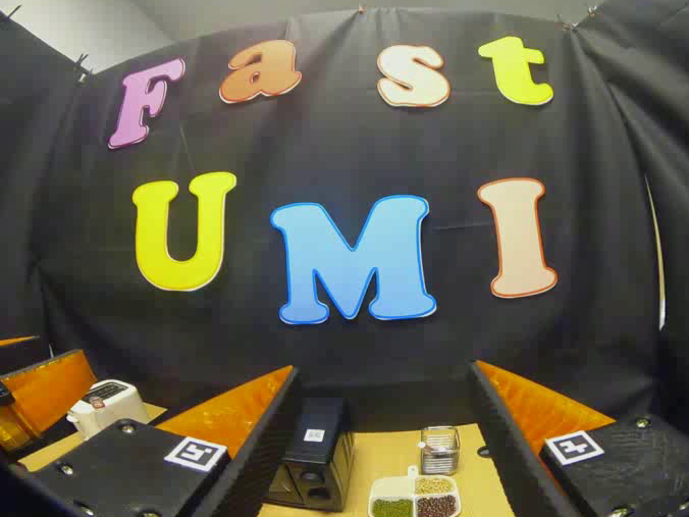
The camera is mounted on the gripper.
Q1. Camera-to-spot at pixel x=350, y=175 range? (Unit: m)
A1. That's 0.79 m.

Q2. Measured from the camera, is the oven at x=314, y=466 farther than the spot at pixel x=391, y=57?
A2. No

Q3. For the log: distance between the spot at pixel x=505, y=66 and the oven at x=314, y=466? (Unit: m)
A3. Close to 1.28 m.

